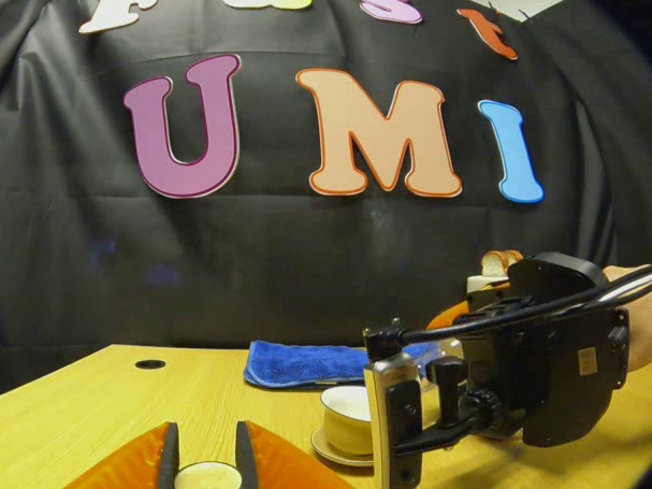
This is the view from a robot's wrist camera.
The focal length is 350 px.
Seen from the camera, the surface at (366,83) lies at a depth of 70.3 centimetres.
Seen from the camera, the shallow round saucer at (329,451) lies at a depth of 23.5 centimetres.
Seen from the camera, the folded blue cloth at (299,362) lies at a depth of 44.8 centimetres.
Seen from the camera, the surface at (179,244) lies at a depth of 62.1 centimetres.
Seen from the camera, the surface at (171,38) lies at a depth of 64.1 centimetres.
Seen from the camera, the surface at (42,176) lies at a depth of 51.4 centimetres.
